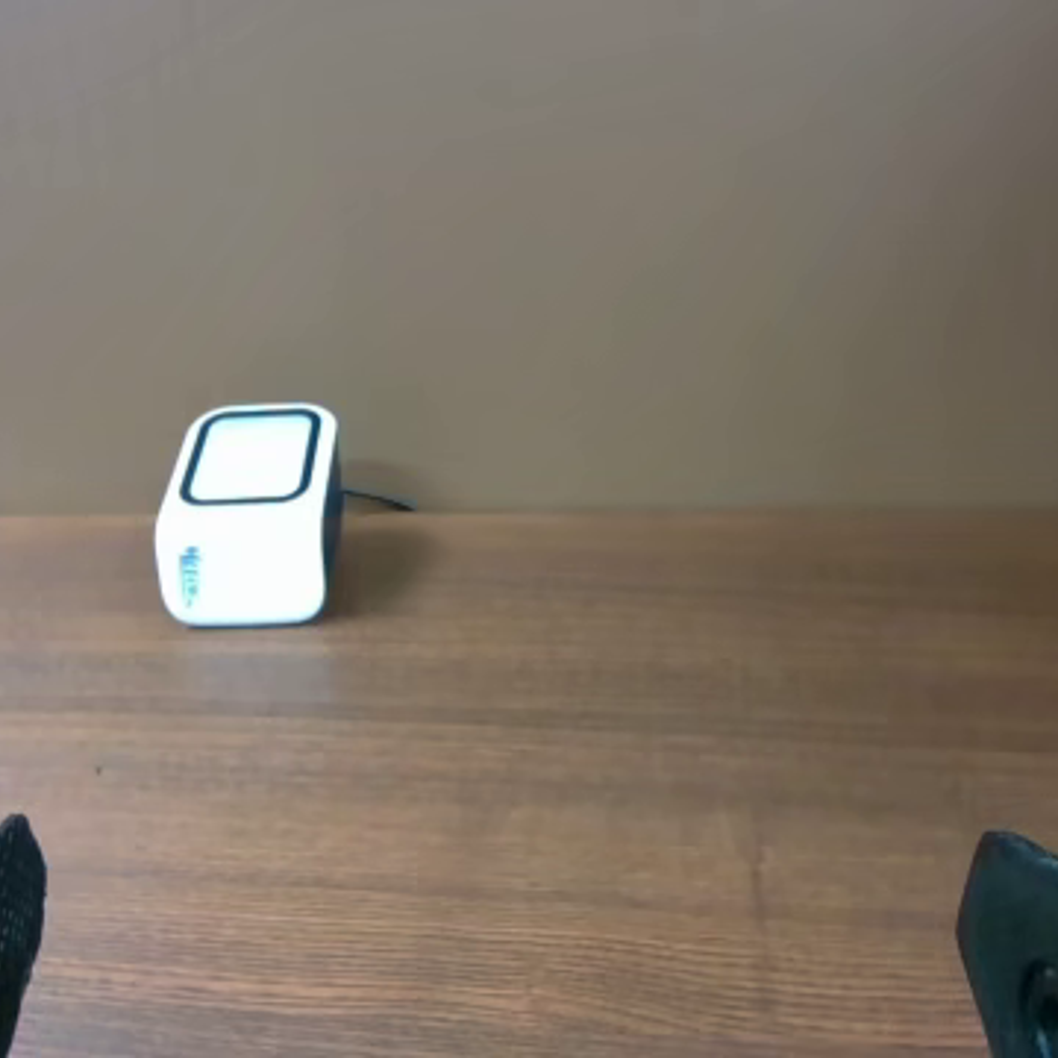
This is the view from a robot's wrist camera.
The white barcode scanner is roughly 9.6 cm across.
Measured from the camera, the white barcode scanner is 50.1 cm away.
